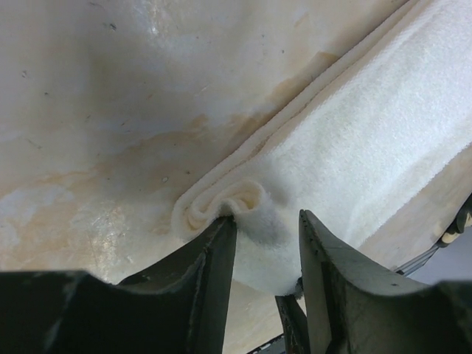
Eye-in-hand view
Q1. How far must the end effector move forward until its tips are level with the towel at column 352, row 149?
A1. 0.038 m.

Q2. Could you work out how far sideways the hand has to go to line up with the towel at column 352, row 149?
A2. I'd say 0.046 m right.

